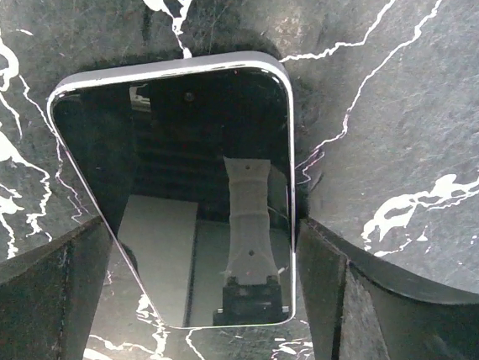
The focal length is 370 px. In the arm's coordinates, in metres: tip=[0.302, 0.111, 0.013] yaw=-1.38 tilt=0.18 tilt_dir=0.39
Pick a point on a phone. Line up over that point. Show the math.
Phone: at (174, 131)
Spot straight below the gripper: (201, 224)
Gap right in the image ≈ -0.007 m
Gap up in the image ≈ 0.049 m
Image right, in the arm's axes = (cos(yaw), sin(yaw)) = (cos(-1.38), sin(-1.38)) = (0.190, -0.982)
Image up, in the arm's axes = (-sin(yaw), cos(yaw)) = (0.982, 0.190)
Move = gap right × image right + gap up × image up = -0.007 × (0.190, -0.982) + 0.049 × (0.982, 0.190) = (0.047, 0.016) m
New position = tip + move = (0.302, 0.111) + (0.047, 0.016) = (0.349, 0.127) m
Distance to move = √(0.047² + 0.016²) = 0.050 m
Already lined up (within 0.02 m)? 0.050 ≥ 0.02, so no
